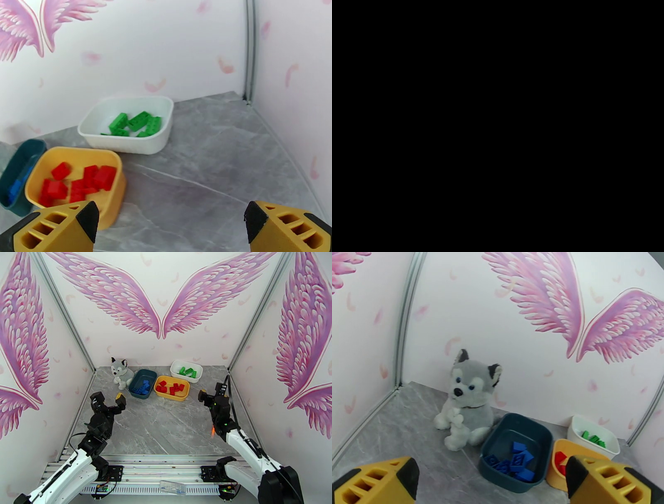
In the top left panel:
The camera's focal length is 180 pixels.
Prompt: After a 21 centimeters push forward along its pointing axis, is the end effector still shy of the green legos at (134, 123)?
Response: yep

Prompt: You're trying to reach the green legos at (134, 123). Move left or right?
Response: left

